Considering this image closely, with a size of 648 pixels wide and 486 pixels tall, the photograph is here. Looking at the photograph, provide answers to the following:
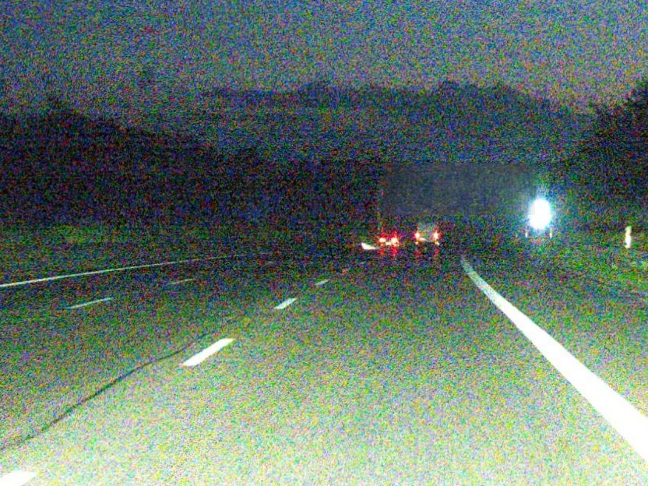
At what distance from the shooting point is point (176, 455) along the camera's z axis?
56.1ft

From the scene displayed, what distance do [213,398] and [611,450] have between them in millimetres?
5739

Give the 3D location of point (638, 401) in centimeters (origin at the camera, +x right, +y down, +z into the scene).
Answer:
(260, 131, 2200)

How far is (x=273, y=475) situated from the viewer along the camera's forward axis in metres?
15.9

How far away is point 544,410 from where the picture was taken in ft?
69.4

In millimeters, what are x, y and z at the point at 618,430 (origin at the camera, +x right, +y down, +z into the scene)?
(2099, 1332, 19019)

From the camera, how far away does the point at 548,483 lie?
15.4m

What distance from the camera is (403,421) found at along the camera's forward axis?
19.7 metres

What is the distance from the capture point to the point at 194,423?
19561mm

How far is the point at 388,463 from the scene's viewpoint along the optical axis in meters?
16.5

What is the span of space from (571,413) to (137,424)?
3.47 m

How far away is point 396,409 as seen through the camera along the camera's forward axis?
21.2 m

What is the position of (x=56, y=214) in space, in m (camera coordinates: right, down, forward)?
(-7.84, -0.83, 78.56)

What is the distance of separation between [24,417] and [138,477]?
467 cm

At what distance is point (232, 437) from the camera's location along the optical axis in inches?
732

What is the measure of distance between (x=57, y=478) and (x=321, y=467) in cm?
175

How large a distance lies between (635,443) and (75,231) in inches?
2455
